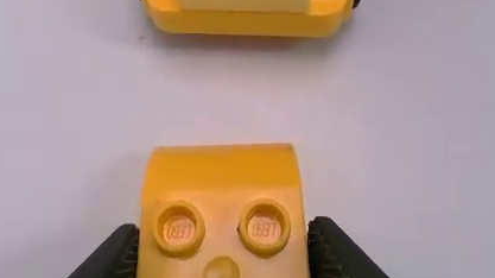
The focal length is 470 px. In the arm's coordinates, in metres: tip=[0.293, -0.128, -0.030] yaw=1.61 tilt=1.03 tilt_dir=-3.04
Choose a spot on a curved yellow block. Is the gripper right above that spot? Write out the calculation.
Curved yellow block: pixel (219, 181)
Going straight down, the gripper lands at: (226, 246)
Error right in the picture ≈ -0.001 m
Error up in the picture ≈ 0.010 m
Picture right, in the arm's axes = (cos(yaw), sin(yaw)) = (cos(1.61), sin(1.61)) = (-0.039, 0.999)
Picture up, in the arm's axes = (-sin(yaw), cos(yaw)) = (-0.999, -0.039)
Move = error right * picture right + error up * picture up = -0.001 * (-0.039, 0.999) + 0.010 * (-0.999, -0.039) = (-0.010, -0.001) m
New position = tip + move = (0.293, -0.128) + (-0.010, -0.001) = (0.283, -0.129) m
Length of the move = sqrt((-0.010)^2 + (-0.001)^2) = 0.010 m
Lined up (within 0.02 m)? 0.010 < 0.02, so yes
